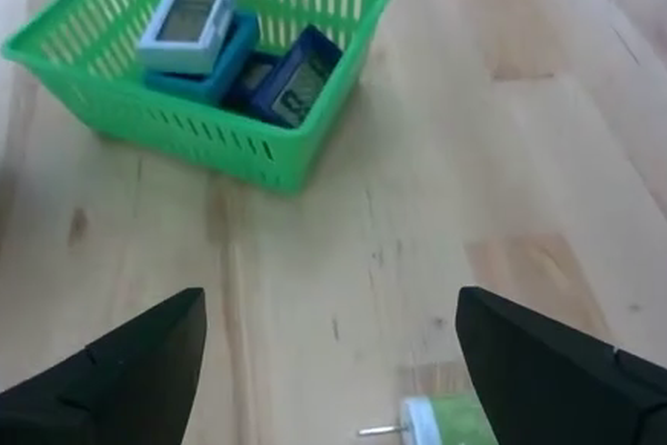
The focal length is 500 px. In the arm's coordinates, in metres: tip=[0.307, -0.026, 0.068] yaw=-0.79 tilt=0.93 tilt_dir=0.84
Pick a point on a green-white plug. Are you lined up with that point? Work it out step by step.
Green-white plug: at (447, 441)
Where the gripper would land if lowered vertically: (338, 397)
Gap right in the picture ≈ 0.030 m
Gap up in the picture ≈ -0.020 m
Picture right, in the arm's axes = (cos(yaw), sin(yaw)) = (cos(-0.79), sin(-0.79)) = (0.704, -0.710)
Picture up, in the arm's axes = (-sin(yaw), cos(yaw)) = (0.710, 0.704)
Move = gap right × picture right + gap up × picture up = 0.030 × (0.704, -0.710) + (-0.020) × (0.710, 0.704) = (0.007, -0.035) m
Goal = tip + move = (0.307, -0.026) + (0.007, -0.035) = (0.314, -0.061) m
Length of the move = √(0.007² + (-0.035)²) = 0.036 m
Lined up (within 0.02 m)? 0.036 ≥ 0.02, so no
